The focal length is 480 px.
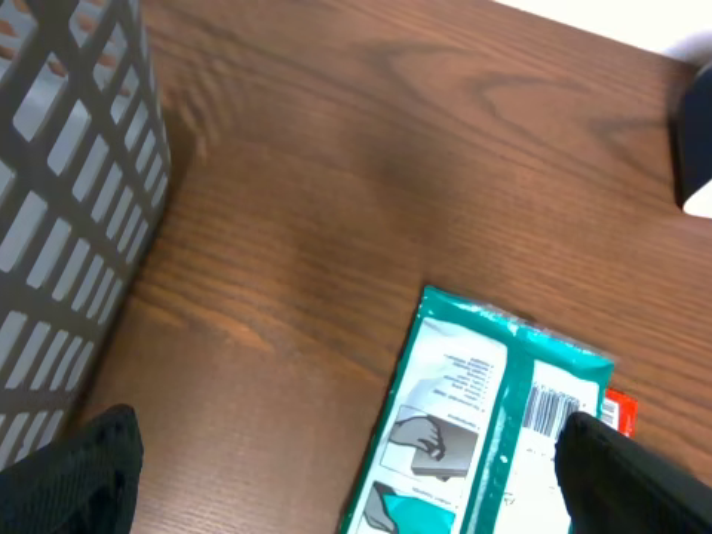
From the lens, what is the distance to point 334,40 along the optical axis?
1.291 ft

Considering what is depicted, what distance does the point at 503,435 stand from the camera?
0.976 feet

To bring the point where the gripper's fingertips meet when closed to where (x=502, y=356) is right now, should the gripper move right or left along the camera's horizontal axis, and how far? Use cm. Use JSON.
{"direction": "right", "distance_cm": 9.6}

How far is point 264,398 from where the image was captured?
0.30 metres

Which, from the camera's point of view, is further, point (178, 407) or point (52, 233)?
point (178, 407)

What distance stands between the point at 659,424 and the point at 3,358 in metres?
0.38

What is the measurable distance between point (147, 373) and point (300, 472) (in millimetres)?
112

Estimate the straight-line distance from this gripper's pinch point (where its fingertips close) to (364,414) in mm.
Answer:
221

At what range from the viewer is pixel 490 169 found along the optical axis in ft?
1.23

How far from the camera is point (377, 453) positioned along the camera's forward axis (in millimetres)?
289

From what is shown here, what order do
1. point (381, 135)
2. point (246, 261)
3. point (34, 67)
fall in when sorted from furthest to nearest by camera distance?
point (381, 135) > point (246, 261) > point (34, 67)

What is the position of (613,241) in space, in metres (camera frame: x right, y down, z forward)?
(0.199, -0.020, 0.370)

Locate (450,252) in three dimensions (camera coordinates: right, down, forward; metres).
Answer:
(0.068, -0.010, 0.349)

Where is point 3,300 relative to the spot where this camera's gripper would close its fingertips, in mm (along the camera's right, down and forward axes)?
(-113, -23, 59)

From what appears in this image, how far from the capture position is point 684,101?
15.79 inches

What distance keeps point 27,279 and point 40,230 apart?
0.02 m

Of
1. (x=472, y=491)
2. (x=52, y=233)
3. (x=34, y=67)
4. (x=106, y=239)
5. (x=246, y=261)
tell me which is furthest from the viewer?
(x=246, y=261)

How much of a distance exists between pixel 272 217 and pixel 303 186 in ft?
0.11

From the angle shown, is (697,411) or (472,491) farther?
(697,411)

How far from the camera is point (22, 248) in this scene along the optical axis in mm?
156

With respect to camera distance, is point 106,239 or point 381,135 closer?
point 106,239

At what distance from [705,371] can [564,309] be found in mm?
113

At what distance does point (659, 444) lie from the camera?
326 millimetres

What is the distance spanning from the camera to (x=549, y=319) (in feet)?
1.13

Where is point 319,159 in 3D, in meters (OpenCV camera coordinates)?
(-0.027, -0.080, 0.359)

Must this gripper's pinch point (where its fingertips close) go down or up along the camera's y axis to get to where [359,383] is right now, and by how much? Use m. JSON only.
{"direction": "down", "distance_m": 0.042}

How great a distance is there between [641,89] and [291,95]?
0.31 metres
